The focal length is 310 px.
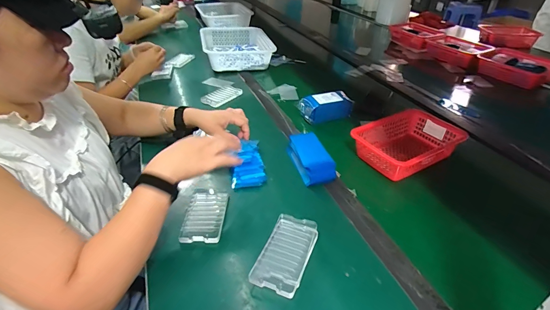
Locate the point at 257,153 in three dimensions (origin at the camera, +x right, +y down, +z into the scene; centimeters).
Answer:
(-3.8, -0.2, 68.9)

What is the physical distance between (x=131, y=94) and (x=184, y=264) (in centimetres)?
74.3

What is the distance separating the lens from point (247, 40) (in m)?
1.395

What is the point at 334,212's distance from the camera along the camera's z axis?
568mm

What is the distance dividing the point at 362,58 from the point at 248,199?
0.841 m

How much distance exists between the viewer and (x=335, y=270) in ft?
1.534

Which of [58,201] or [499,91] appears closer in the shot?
[58,201]

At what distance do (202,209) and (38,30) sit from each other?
35.8 cm

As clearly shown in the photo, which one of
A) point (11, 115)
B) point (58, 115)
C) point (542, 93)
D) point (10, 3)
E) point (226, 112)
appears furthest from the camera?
point (542, 93)

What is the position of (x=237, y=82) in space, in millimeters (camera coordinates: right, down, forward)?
(-133, -256, 1098)

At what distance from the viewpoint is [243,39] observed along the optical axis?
4.592 ft

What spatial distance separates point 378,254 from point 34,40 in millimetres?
590

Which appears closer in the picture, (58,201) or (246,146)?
(58,201)

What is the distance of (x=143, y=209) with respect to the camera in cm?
43.5

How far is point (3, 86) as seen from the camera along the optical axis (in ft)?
1.612

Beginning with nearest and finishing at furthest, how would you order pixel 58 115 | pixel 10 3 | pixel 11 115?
pixel 10 3, pixel 11 115, pixel 58 115

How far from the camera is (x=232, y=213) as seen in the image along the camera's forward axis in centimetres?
57.0

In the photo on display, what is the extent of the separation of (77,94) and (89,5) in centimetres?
17.3

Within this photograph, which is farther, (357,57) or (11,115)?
(357,57)

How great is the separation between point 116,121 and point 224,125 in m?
0.248

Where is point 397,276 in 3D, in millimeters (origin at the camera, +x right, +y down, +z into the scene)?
(183, 181, 463)

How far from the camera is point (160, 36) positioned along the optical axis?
66.52 inches

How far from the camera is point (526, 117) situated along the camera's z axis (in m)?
1.073
